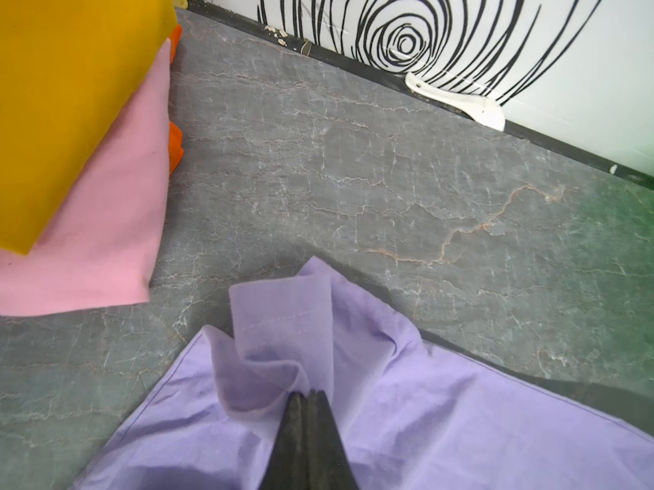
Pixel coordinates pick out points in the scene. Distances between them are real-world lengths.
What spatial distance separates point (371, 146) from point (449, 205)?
0.100 m

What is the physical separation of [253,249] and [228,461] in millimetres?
153

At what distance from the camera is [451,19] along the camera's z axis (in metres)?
0.286

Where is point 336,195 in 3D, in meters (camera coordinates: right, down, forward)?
(0.008, -0.044, 0.267)

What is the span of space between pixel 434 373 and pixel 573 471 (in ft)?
0.534

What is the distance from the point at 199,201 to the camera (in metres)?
0.231

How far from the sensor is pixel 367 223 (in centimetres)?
27.0

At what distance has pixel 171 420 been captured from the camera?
0.194 metres

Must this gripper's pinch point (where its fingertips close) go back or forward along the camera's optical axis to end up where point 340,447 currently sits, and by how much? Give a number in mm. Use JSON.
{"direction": "back", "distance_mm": 26}

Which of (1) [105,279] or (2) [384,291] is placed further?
(2) [384,291]

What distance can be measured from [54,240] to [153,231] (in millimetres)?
54

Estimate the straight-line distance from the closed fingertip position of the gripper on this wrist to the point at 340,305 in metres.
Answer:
0.148

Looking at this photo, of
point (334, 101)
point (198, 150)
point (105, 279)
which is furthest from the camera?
point (334, 101)

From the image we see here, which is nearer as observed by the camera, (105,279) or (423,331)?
(105,279)

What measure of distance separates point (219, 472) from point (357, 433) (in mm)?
110

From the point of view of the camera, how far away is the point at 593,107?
0.346 metres

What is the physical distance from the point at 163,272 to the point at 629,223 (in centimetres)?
52.0

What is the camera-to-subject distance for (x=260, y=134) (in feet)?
0.849

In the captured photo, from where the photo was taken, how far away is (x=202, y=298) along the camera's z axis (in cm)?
21.7

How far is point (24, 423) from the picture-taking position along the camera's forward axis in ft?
0.560

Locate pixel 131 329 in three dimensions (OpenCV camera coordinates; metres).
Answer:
(-0.151, 0.061, 0.199)

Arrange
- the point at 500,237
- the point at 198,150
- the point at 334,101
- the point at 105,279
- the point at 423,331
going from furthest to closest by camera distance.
the point at 500,237 > the point at 334,101 > the point at 423,331 > the point at 198,150 > the point at 105,279

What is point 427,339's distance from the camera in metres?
0.262

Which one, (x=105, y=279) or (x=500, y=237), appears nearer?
(x=105, y=279)

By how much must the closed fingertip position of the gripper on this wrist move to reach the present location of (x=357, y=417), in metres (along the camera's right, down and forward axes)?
(0.032, 0.083, 0.135)

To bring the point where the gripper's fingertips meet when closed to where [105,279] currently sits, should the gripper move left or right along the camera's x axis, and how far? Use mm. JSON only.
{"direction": "left", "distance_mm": 138}

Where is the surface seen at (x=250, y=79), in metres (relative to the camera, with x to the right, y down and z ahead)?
(-0.077, -0.154, 0.268)
